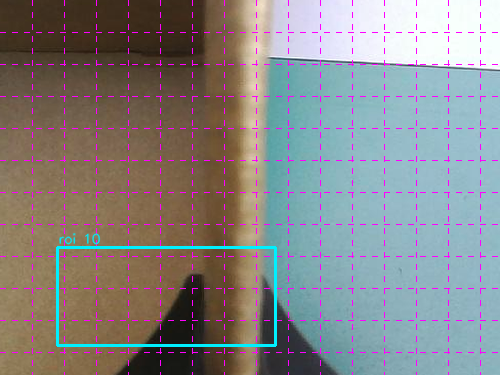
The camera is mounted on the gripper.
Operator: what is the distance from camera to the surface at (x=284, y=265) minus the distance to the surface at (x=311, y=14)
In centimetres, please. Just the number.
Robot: -8.9
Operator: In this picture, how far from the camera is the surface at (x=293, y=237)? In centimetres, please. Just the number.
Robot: 46.4
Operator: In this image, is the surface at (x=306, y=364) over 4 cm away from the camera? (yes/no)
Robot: yes
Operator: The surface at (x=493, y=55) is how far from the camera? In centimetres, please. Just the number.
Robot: 48.4
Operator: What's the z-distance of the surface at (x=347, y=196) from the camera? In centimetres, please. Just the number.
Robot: 47.2
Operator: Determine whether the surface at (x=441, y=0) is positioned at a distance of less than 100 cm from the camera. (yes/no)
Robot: yes
